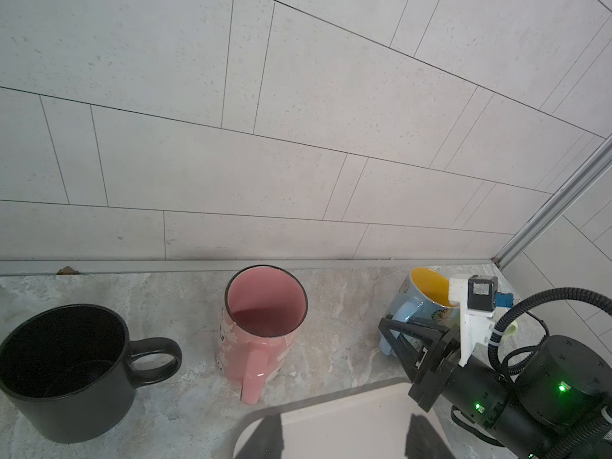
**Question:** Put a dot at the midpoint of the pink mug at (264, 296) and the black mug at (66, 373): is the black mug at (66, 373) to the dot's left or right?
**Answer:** left

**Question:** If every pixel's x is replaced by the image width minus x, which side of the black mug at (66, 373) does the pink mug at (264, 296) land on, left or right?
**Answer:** left

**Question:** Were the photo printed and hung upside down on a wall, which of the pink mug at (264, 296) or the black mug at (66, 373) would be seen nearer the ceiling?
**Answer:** the black mug

